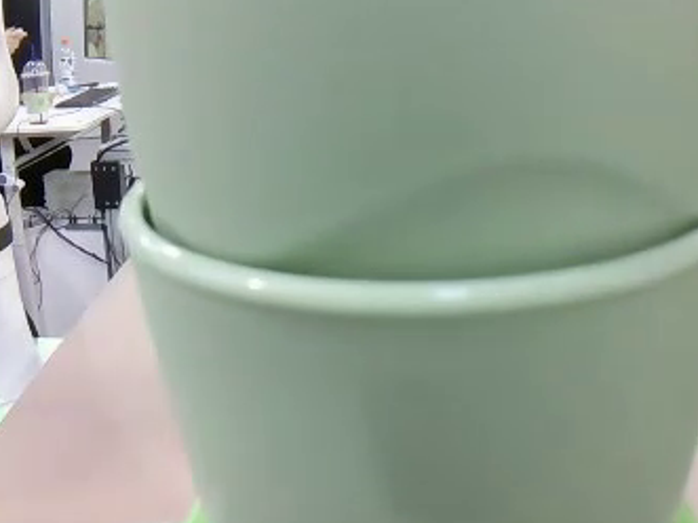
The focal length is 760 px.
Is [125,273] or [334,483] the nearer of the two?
[334,483]

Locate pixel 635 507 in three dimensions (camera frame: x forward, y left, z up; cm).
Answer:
(8.3, -3.4, -3.0)

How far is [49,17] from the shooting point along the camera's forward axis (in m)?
4.967

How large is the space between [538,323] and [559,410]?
0.011 meters

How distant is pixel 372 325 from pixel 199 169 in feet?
0.074

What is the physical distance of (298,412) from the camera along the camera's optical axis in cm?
7.5

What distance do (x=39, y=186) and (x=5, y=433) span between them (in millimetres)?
2244

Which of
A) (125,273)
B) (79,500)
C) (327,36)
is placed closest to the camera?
(327,36)

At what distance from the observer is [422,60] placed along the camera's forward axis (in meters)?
0.060

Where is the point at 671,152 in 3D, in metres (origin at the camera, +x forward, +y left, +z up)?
(0.067, -0.031, 0.010)

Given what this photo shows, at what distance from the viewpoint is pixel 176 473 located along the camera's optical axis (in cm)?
51.0

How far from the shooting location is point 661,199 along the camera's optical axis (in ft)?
0.225

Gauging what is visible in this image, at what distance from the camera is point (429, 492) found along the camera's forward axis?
0.249 feet

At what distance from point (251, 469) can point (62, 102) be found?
2896 millimetres

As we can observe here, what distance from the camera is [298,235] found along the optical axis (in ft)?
0.228

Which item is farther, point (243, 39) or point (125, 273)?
point (125, 273)

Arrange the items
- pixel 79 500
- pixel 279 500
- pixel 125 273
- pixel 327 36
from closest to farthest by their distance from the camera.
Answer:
pixel 327 36 → pixel 279 500 → pixel 79 500 → pixel 125 273

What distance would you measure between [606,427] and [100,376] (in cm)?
61.9

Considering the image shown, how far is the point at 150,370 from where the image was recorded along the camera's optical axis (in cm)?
65.1

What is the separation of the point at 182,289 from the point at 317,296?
0.016m

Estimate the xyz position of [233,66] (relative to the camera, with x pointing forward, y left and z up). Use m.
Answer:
(0.065, 0.010, 0.017)

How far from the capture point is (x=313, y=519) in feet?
0.270

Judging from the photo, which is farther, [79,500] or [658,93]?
[79,500]
